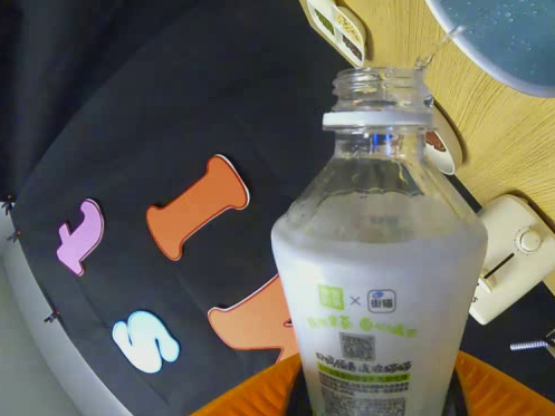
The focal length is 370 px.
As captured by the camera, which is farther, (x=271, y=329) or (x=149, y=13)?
(x=149, y=13)

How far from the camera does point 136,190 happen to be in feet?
3.04

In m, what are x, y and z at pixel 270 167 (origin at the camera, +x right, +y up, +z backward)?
(-0.016, 0.097, -0.777)

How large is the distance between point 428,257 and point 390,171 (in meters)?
0.03

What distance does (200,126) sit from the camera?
85.6cm

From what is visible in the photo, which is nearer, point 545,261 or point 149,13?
point 545,261

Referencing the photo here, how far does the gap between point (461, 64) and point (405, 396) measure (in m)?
0.36

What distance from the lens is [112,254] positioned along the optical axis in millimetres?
962

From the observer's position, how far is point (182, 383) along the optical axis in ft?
2.87

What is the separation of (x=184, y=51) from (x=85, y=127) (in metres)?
0.43

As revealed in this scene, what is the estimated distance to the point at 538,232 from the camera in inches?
13.31

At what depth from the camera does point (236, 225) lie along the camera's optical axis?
799 millimetres

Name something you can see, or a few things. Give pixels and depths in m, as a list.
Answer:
- bottle (378,309): 0.080 m

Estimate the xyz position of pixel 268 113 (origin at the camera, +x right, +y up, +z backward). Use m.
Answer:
(-0.027, 0.238, -0.789)

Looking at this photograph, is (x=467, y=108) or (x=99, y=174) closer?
(x=467, y=108)

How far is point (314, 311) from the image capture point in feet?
0.29

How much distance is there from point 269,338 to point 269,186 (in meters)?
0.37

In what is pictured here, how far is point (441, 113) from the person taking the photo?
0.42 meters
